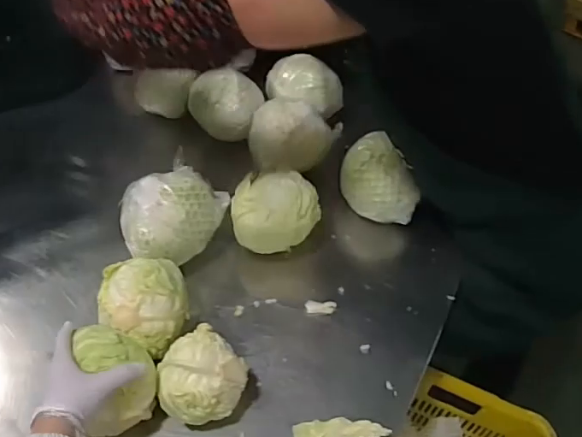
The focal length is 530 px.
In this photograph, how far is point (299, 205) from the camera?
2.380 feet

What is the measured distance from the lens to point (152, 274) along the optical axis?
1.998 ft

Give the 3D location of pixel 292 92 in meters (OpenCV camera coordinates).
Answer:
(0.005, -0.227, 0.931)

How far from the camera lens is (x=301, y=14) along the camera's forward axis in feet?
1.617

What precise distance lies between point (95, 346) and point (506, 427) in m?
0.814

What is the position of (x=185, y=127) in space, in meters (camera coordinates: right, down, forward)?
(-0.222, -0.196, 1.103)

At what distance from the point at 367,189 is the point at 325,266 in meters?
0.133

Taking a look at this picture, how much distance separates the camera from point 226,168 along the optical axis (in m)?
0.998

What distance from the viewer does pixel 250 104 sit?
3.015 ft

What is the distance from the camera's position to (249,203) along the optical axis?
0.736 metres

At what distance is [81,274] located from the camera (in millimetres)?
767

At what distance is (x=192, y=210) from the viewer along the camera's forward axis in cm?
70.3

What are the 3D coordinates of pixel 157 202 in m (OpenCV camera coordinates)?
(-0.176, -0.023, 0.685)

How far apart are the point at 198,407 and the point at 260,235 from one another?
0.271 meters

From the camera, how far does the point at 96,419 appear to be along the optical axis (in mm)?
490
